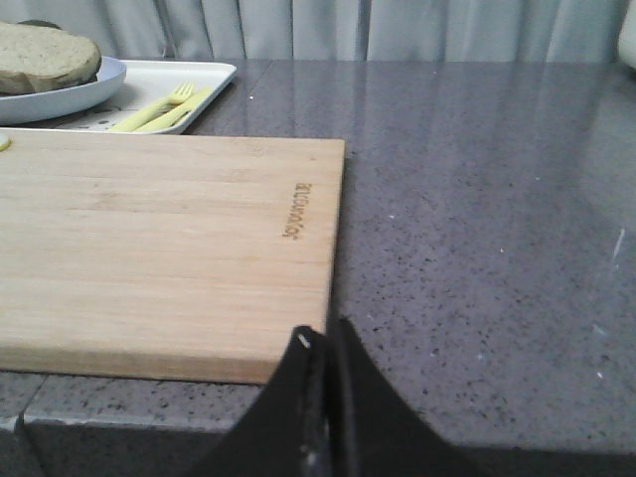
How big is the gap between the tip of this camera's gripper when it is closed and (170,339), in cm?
10.3

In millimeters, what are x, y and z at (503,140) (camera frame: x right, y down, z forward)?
(167, -77, 437)

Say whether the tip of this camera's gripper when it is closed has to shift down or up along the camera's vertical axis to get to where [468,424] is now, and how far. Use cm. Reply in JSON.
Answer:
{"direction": "down", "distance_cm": 4.1}

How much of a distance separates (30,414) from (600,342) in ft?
0.774

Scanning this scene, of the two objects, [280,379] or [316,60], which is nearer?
[280,379]

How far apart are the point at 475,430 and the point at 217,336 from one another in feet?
0.342

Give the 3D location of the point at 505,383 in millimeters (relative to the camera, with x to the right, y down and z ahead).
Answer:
(76, 63, 198)

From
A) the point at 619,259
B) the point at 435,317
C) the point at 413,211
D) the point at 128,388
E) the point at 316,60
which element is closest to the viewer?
the point at 128,388

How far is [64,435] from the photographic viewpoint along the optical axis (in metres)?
0.184

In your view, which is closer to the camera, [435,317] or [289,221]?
[435,317]

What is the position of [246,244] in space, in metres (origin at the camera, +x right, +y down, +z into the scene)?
(-0.036, 0.009, 0.258)

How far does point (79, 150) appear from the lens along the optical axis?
37.3 centimetres

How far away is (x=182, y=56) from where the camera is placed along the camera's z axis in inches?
29.19

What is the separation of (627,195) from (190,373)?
316 mm

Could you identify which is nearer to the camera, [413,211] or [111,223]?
[111,223]

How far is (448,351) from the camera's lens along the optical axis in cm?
21.3

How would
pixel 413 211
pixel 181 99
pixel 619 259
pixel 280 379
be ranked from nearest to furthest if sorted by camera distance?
pixel 280 379 → pixel 619 259 → pixel 413 211 → pixel 181 99

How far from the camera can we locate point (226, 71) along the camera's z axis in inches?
24.71

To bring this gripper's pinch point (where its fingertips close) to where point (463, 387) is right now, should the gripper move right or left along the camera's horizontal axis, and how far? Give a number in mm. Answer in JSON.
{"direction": "right", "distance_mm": 56}

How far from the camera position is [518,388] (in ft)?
0.643

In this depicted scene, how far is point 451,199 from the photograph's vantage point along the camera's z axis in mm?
340

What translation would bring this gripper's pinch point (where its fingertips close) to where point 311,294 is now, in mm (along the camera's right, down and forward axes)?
(-5, -1, 105)

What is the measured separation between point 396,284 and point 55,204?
209mm

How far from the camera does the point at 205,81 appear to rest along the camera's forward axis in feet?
1.982

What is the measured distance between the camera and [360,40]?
705 millimetres

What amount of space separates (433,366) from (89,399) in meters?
0.137

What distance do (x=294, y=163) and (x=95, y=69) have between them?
26.7cm
